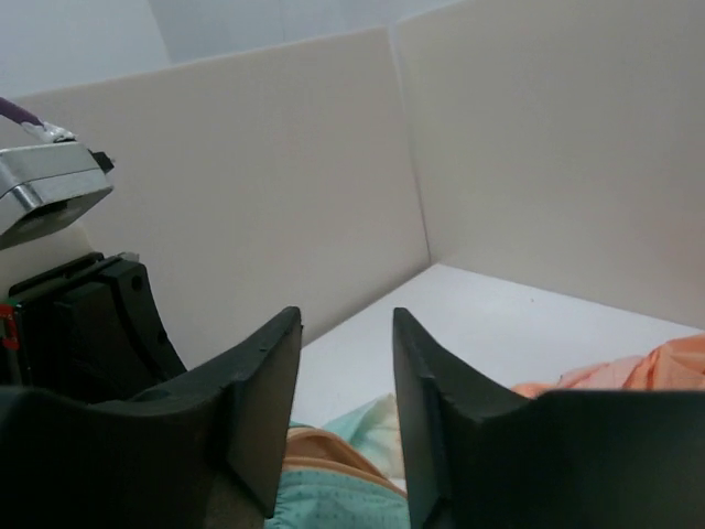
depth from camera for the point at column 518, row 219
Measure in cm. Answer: About 83.8cm
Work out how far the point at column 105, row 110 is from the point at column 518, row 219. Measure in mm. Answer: About 714mm
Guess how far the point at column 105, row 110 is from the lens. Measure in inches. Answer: About 23.3in
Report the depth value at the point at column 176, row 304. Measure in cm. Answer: About 71.1cm
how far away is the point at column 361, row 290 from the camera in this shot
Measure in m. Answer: About 0.970m
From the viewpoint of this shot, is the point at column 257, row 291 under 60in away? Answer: Yes
